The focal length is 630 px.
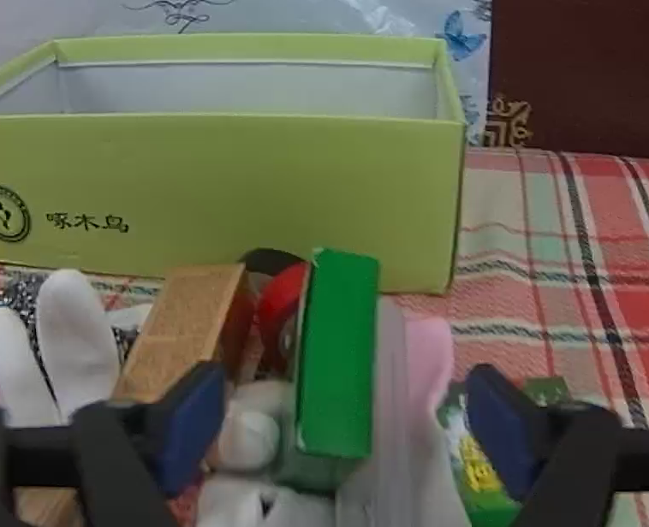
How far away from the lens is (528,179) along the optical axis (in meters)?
0.411

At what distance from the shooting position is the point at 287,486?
0.185 metres

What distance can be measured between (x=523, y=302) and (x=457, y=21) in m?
0.241

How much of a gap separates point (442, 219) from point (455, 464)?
12.0cm

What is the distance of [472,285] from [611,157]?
0.218m

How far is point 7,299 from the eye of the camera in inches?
8.62

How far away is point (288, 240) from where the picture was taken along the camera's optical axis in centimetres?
29.0

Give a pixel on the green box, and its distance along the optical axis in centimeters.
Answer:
[338,350], 16.5 centimeters

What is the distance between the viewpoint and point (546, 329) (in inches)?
11.09

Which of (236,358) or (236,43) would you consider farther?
(236,43)

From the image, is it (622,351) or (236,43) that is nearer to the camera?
(622,351)

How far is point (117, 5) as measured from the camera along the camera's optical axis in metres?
0.469

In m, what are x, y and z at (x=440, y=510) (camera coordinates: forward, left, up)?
(0.160, -0.030, -0.066)

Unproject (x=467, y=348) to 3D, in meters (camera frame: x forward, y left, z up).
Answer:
(0.272, -0.062, -0.037)

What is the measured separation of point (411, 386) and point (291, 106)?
26.0 centimetres

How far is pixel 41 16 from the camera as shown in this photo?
48.0cm

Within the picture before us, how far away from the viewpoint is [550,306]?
0.974 feet

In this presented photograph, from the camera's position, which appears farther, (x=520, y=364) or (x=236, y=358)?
(x=520, y=364)
